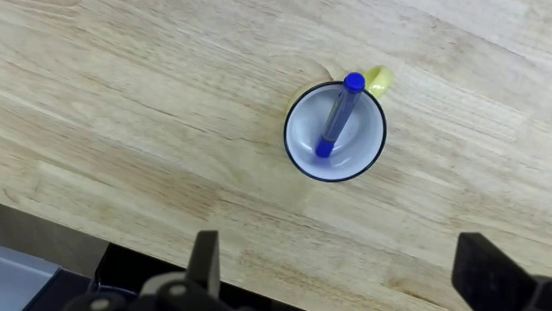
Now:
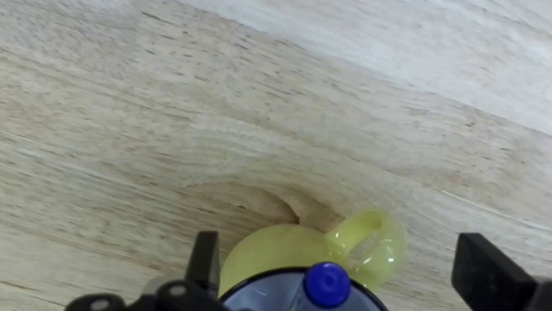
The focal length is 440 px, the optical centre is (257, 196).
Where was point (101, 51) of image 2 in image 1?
out of view
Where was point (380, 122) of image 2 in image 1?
[383, 23]
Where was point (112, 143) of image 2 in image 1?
[230, 27]
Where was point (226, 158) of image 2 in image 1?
[294, 40]
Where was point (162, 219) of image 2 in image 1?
[254, 75]
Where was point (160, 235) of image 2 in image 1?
[253, 85]
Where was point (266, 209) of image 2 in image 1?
[314, 72]
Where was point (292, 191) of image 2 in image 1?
[330, 62]
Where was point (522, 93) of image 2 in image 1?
[463, 10]
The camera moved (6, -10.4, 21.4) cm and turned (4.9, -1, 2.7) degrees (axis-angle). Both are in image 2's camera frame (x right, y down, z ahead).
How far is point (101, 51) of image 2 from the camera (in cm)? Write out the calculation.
Same point in image 1: out of view, so can't triangulate
Depth by eye ≈ 25.1 cm
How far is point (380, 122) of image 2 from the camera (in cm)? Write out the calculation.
Same point in image 1: (383, 23)
Lens distortion: small
Corrected for the turn = (383, 23) rotated by (-4.9, 1, -2.7) degrees = (380, 59)
Shift in y = 59 − 122 = -63 px
Pixels from centre = 59 − 196 = -137 px
Depth = (focal length × move down − pixels from centre × move ahead) ÷ shift = (440 × (-10.4) − (-137) × 21.4) ÷ (-63) = (-4576 − (-2931.8)) ÷ (-63) = -1644.2 ÷ (-63) = 26.1 cm
